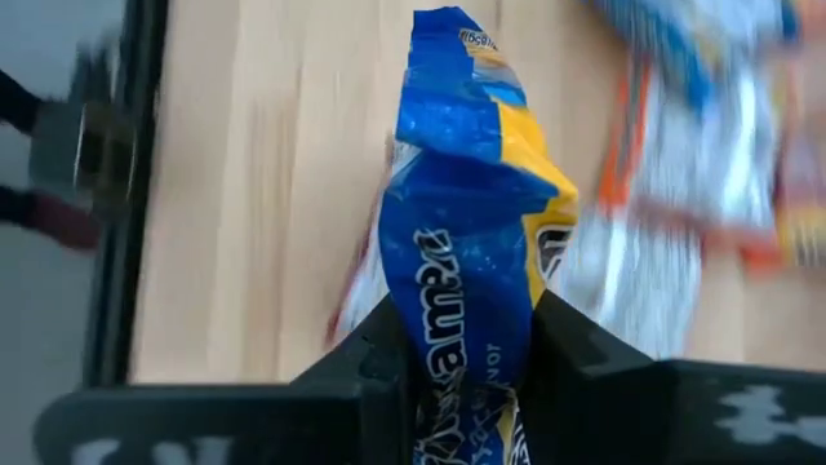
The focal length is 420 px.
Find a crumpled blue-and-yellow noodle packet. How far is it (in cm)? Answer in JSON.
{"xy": [480, 221], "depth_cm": 6.6}
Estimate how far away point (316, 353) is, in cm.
27.6
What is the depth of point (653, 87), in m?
0.295
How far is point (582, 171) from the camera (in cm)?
29.9
